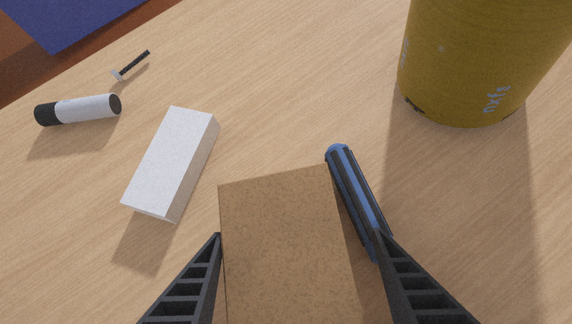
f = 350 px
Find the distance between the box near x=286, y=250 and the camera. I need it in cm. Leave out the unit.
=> 13.3
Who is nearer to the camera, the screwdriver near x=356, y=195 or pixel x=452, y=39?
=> pixel x=452, y=39
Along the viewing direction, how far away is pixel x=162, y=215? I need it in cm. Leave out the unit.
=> 17.0
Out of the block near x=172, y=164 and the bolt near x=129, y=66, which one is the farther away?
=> bolt
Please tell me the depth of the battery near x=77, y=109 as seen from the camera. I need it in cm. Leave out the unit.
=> 21.0
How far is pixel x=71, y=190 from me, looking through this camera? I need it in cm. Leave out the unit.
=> 20.1
